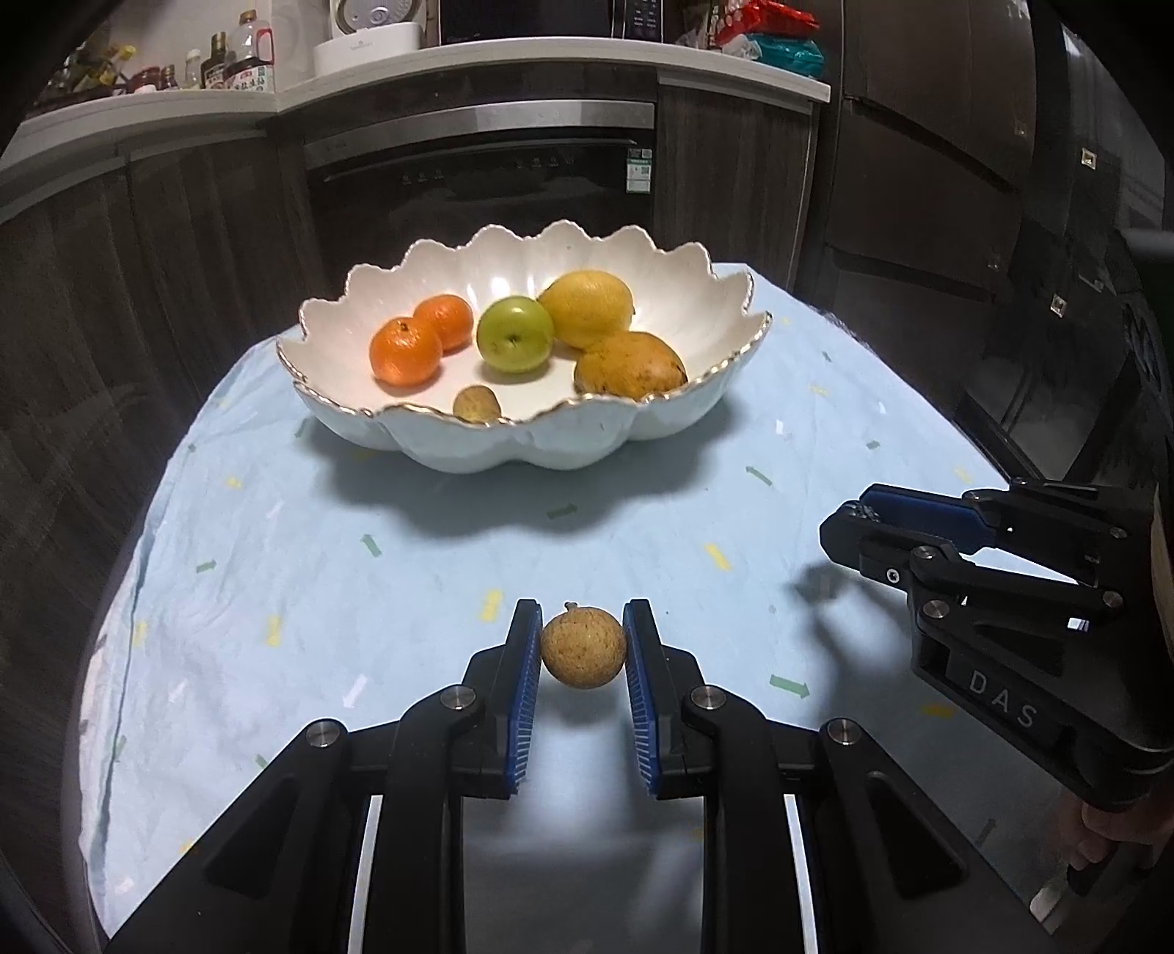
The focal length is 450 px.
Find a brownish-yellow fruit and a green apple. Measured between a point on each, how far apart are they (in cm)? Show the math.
Brownish-yellow fruit: pixel (629, 365), depth ≈ 21.2 cm
Green apple: pixel (516, 335), depth ≈ 24.8 cm
Difference across the image ≈ 6.8 cm
Depth difference = 24.8 - 21.2 = 3.6 cm
Total distance = √(difference across the image² + depth difference²) = √(6.8² + 3.6²) = 7.7 cm
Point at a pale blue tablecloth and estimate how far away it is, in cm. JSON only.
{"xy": [294, 588], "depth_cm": 17.0}
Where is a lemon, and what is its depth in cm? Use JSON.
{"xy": [588, 309], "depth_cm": 25.9}
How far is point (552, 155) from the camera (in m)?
0.580
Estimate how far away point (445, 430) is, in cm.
15.3
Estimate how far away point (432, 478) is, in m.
0.220
